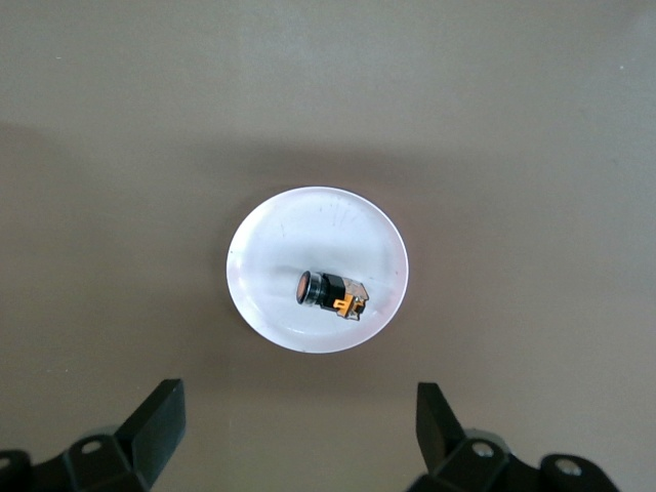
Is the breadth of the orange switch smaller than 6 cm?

Yes

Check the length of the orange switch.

Around 7.1 cm

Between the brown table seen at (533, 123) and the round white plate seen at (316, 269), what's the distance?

Around 25.6 cm

